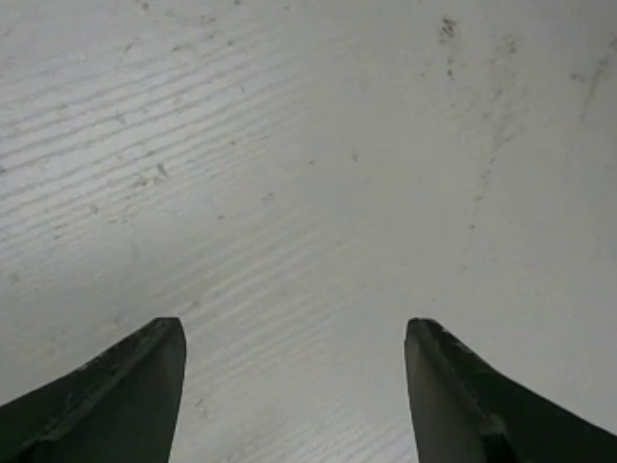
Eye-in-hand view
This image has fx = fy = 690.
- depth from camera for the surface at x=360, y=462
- 22cm
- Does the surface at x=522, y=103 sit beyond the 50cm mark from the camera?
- No
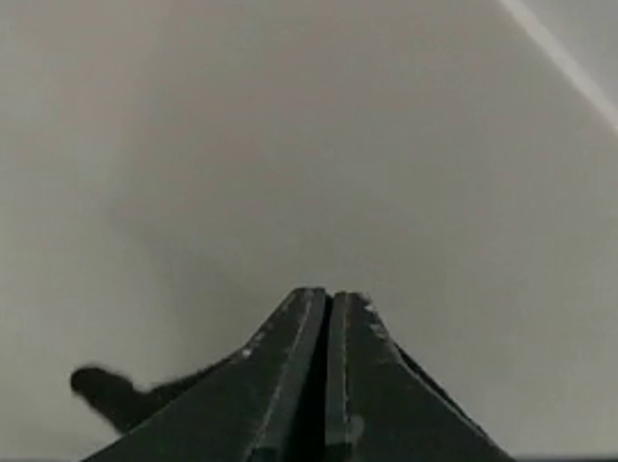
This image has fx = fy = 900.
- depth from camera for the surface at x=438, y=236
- 57cm
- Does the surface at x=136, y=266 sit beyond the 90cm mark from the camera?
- No
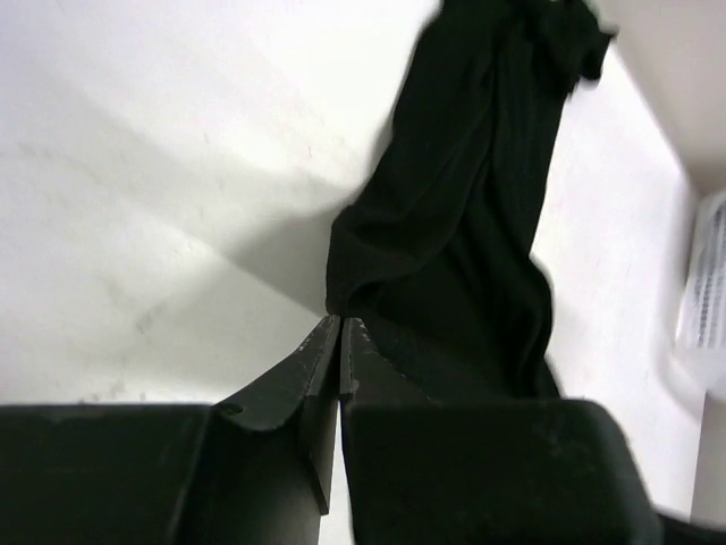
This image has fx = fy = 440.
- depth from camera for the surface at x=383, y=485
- 3cm
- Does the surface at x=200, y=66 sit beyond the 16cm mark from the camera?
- Yes
